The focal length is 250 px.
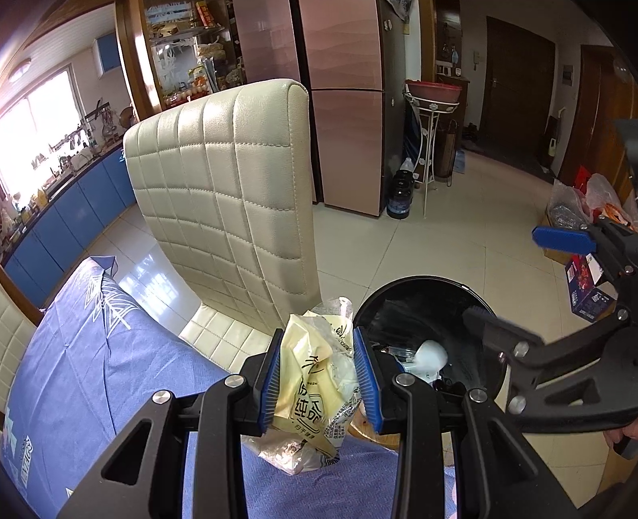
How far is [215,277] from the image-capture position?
0.455 metres

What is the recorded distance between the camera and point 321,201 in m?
1.676

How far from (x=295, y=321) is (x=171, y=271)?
5.469 ft

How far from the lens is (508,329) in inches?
3.57

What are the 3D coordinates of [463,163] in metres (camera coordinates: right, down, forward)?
(1.470, -0.993, 2.072)

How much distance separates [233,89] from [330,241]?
4.040ft

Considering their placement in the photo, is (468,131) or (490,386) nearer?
(490,386)

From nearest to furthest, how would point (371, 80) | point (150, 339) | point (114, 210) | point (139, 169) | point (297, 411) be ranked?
point (297, 411), point (150, 339), point (139, 169), point (371, 80), point (114, 210)

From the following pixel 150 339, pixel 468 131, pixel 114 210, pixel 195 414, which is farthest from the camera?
pixel 468 131

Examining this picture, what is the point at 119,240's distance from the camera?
185.9 centimetres

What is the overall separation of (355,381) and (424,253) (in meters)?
1.334

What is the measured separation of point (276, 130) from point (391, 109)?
1.274 meters

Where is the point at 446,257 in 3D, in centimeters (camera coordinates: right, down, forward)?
(71.9, -1.6, 126.2)

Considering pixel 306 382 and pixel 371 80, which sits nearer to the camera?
pixel 306 382

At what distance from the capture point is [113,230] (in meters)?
2.014

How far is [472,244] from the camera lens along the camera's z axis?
1.316m

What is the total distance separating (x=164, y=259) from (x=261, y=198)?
5.516 ft

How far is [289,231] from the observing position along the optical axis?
26.0 cm

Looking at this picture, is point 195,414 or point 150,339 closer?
point 195,414

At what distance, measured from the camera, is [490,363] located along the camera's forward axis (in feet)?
0.897

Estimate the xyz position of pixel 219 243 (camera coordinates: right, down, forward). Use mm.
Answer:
(-154, -26, 361)

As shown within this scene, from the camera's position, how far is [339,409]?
0.090 m

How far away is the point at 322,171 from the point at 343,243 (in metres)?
0.472
